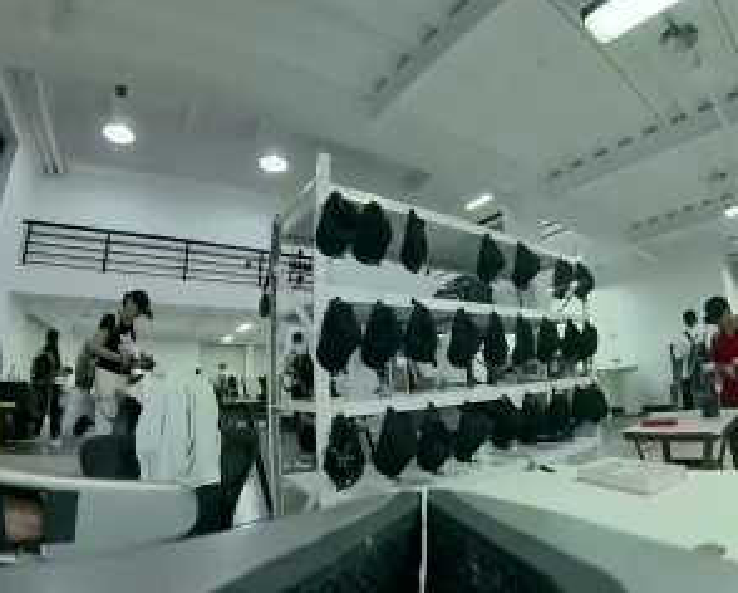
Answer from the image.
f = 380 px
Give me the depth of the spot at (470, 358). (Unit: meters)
1.610
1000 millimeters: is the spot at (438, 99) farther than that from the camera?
yes
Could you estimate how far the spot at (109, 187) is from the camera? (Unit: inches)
242.8
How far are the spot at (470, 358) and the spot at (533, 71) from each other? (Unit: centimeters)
185.9
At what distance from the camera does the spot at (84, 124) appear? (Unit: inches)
198.2
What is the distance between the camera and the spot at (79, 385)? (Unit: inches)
106.3
